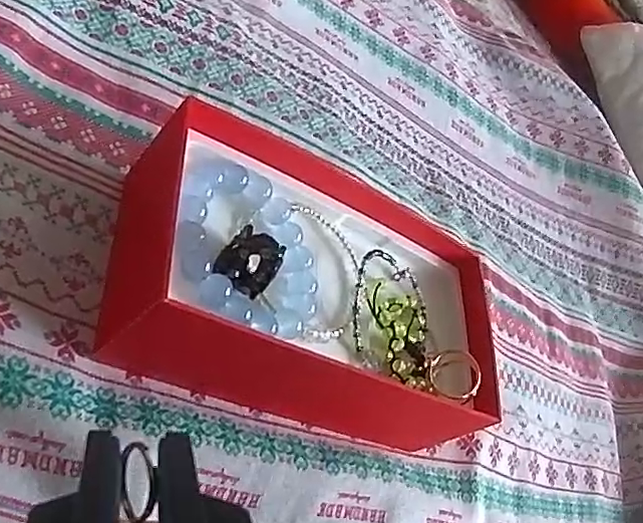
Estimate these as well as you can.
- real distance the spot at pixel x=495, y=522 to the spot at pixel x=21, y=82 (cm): 34
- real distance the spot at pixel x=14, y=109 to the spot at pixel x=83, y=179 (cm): 4
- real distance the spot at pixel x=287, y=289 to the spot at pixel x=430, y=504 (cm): 14
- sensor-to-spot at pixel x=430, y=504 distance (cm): 29
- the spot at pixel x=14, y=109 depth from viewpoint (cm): 23
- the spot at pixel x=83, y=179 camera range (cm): 24
